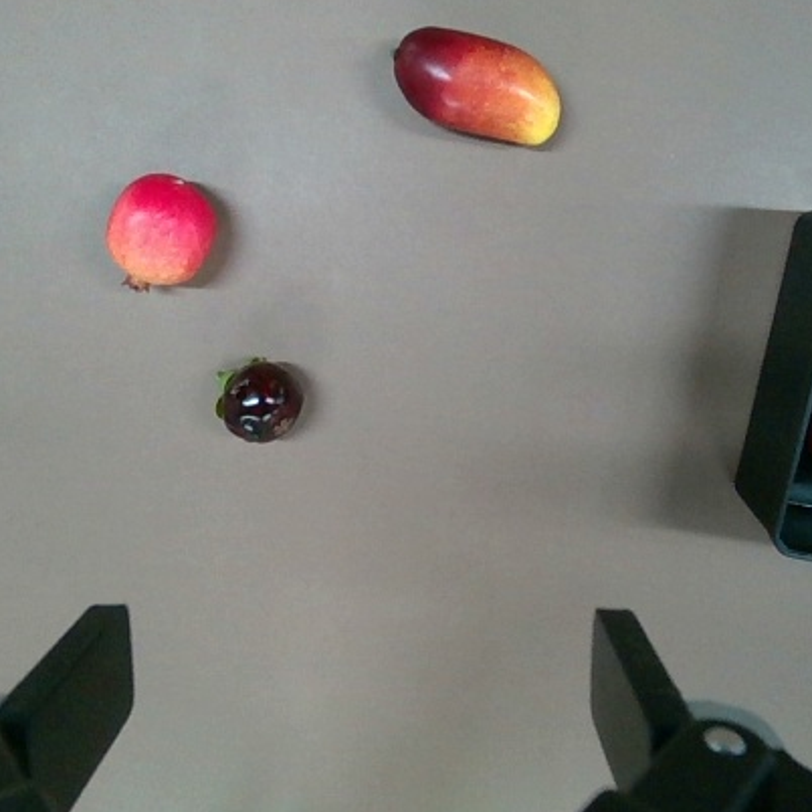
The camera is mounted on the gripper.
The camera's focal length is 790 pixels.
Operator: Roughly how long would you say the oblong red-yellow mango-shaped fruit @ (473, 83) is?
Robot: approximately 4.6 in
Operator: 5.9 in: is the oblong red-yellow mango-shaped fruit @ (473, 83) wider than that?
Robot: no
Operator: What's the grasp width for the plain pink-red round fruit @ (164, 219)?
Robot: approximately 2.8 in
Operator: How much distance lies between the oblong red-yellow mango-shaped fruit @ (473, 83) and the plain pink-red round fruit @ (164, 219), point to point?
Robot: approximately 9.0 in
